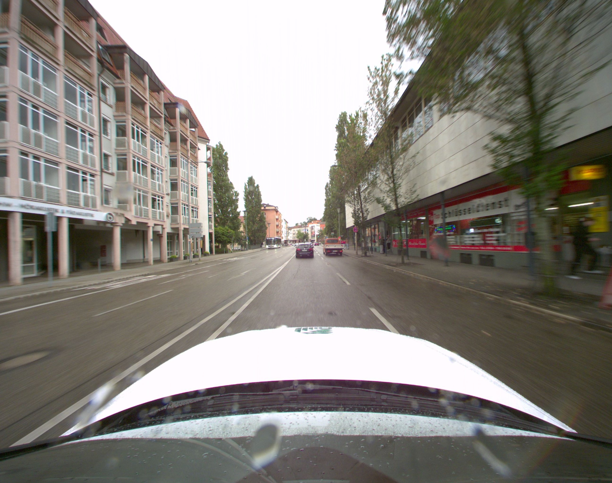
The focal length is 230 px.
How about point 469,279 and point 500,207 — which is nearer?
point 469,279

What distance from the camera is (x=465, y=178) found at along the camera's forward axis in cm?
971

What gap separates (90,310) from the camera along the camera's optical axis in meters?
6.27

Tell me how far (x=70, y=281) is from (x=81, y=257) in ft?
40.8

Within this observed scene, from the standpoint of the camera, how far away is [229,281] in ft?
32.4

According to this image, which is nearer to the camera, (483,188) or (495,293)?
(495,293)

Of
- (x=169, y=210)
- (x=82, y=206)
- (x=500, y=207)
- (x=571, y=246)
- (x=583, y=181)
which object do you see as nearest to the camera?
(x=571, y=246)

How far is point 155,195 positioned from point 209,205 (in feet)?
53.8

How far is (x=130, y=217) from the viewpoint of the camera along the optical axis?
61.8 ft

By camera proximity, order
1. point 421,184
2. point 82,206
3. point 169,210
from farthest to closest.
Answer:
1. point 169,210
2. point 82,206
3. point 421,184

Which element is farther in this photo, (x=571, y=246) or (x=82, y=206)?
(x=82, y=206)

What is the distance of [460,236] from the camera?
1351cm

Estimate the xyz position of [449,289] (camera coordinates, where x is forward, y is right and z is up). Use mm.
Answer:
(6944, 4217, -1483)

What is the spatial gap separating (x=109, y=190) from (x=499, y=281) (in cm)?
2541

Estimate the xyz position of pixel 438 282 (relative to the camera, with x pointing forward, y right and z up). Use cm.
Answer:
(813, 455, -150)

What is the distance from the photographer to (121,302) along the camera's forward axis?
7.09 metres

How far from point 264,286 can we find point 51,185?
1559cm

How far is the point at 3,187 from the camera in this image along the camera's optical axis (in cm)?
1140

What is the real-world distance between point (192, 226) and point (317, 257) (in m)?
14.6

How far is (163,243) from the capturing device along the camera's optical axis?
24990 millimetres

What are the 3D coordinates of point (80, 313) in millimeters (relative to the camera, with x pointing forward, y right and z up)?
(6081, -6108, -1923)

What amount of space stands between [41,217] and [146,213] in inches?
297

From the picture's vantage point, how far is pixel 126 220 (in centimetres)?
1884
